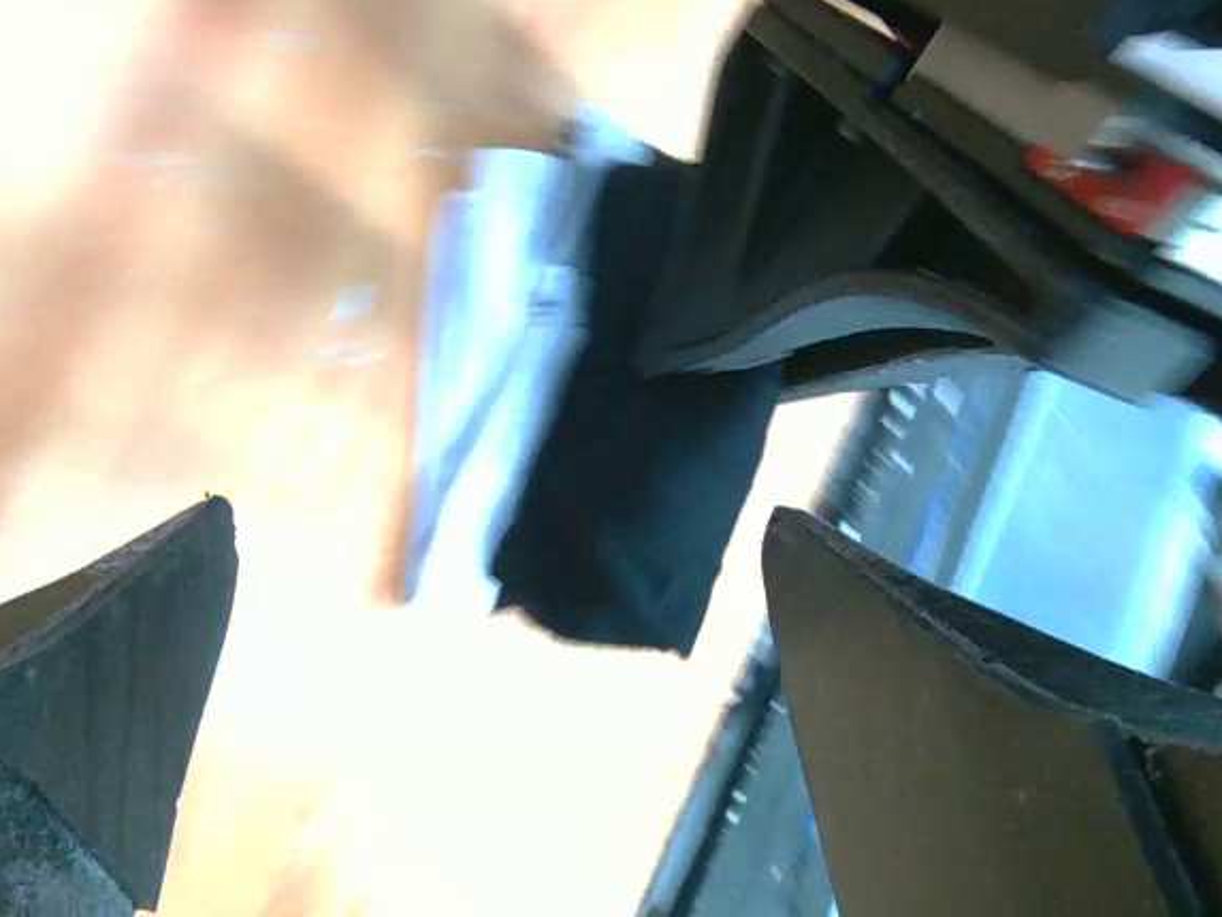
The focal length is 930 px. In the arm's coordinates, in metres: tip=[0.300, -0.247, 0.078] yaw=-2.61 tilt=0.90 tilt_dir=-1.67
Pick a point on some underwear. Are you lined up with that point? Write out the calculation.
Underwear: pixel (632, 470)
Where the gripper would land if lowered vertically: (312, 440)
Gap right in the picture ≈ 0.055 m
Gap up in the picture ≈ -0.005 m
Picture right, in the arm's axes = (cos(yaw), sin(yaw)) = (cos(-2.61), sin(-2.61)) = (-0.862, -0.507)
Picture up, in the arm's axes = (-sin(yaw), cos(yaw)) = (0.507, -0.862)
Move = gap right × picture right + gap up × picture up = 0.055 × (-0.862, -0.507) + (-0.005) × (0.507, -0.862) = (-0.050, -0.024) m
Target = tip + move = (0.300, -0.247) + (-0.050, -0.024) = (0.250, -0.271) m
Length of the move = √((-0.050)² + (-0.024)²) = 0.055 m
Lined up (within 0.02 m)? 0.055 ≥ 0.02, so no
